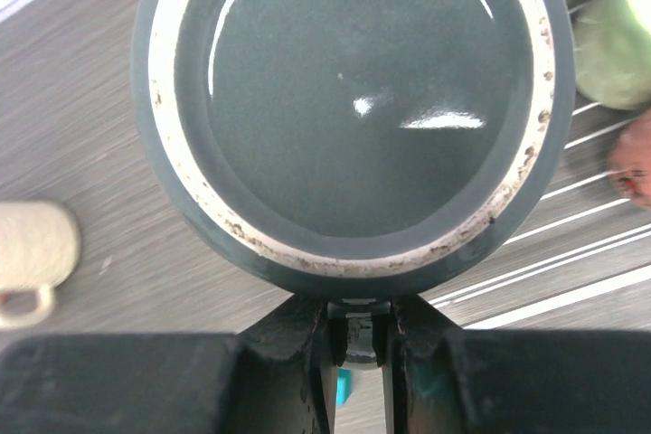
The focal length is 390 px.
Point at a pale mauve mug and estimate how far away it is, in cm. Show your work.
Location: (33, 226)
Edges: (34, 202), (34, 324)
Size in the image = 324 - 202 = 122 px
True size ~ 13.3 cm
Depth = focal length * true size / size in the image = 390 * 13.3 / 122 = 42.5 cm
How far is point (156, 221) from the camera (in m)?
0.420
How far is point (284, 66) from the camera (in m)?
0.091
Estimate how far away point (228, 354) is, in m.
0.033
